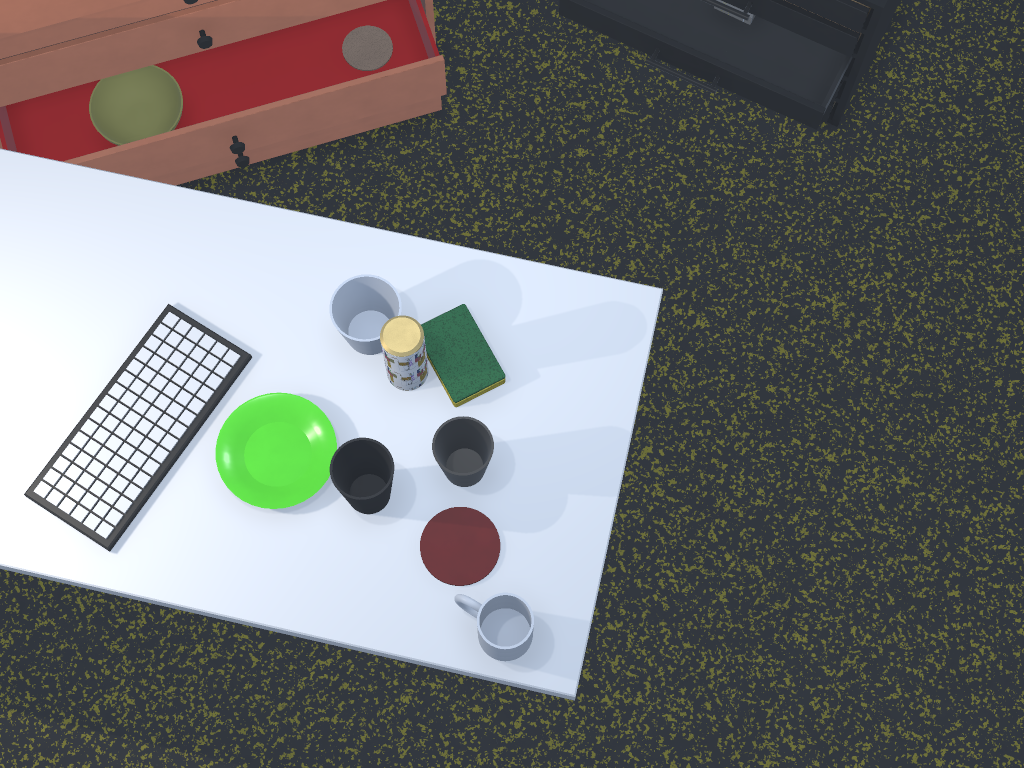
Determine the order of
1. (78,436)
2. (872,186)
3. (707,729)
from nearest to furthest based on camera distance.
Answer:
(78,436), (707,729), (872,186)

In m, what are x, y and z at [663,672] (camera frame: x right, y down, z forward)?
(0.263, 0.500, 2.961)

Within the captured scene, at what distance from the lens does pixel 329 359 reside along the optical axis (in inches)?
85.76

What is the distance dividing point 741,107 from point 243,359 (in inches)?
58.67

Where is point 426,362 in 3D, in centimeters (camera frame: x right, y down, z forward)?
(-10.6, -2.7, 212.4)

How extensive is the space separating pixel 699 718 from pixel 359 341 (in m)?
1.16

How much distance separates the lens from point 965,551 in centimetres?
303.4

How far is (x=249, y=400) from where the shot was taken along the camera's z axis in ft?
7.01

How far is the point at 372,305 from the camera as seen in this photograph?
86.02 inches

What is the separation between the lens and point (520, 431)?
2148 mm

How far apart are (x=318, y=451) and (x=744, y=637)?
3.705 feet

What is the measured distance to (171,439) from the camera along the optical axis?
6.971 ft

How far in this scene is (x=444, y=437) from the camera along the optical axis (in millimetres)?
2080

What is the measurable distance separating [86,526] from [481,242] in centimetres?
130.4

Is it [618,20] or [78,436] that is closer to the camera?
[78,436]

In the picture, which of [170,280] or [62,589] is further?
[62,589]

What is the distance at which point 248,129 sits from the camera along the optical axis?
3.04 m
